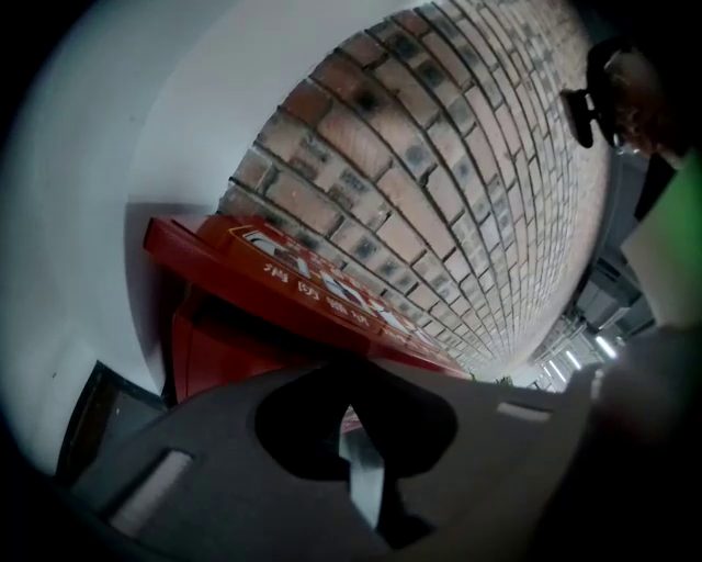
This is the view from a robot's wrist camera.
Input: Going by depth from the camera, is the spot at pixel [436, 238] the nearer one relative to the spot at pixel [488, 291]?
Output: Yes.
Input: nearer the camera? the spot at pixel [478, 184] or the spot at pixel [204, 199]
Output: The spot at pixel [204, 199].
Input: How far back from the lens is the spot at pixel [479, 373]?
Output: 1588 millimeters.
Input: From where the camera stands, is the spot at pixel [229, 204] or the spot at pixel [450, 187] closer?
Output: The spot at pixel [229, 204].
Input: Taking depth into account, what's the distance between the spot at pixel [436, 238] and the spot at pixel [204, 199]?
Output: 409 millimeters.
